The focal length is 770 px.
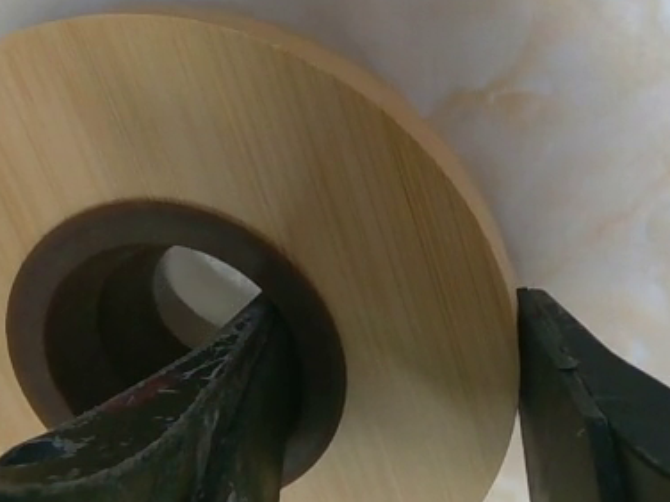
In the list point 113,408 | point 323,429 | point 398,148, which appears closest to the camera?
point 113,408

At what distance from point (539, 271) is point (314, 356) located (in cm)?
5.0

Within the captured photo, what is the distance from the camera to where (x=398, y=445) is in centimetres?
13.8

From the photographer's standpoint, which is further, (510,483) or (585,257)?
(510,483)

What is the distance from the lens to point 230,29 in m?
0.114

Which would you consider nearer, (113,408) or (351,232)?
(113,408)

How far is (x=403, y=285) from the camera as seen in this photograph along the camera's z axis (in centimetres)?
12.5

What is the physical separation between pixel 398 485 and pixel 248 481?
0.047 m

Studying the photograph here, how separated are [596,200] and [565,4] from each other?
3.8 centimetres

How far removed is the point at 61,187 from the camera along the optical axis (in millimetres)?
131

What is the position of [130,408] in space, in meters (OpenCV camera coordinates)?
(-0.023, 0.018, 0.092)

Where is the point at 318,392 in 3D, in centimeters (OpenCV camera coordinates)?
(-0.2, 2.4, 13.6)

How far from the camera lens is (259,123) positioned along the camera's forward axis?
11.9 centimetres

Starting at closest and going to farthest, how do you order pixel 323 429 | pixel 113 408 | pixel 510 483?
pixel 113 408 → pixel 323 429 → pixel 510 483

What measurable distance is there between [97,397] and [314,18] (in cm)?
8.2

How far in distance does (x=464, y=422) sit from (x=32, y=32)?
0.093 m

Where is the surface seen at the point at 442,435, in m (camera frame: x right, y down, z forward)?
(0.019, 0.032, 0.136)

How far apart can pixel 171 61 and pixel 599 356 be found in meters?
0.076

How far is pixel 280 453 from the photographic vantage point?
0.126m

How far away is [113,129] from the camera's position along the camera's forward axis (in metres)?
0.125

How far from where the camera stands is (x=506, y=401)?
0.131m

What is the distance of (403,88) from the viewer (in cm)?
14.3

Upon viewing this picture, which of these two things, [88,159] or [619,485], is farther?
[88,159]
